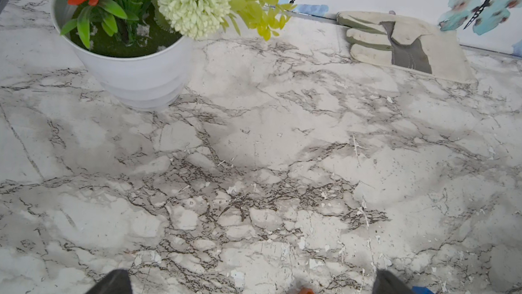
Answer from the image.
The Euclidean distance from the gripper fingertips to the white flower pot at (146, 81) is 8.3 in.
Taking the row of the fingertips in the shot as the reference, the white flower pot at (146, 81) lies above it.
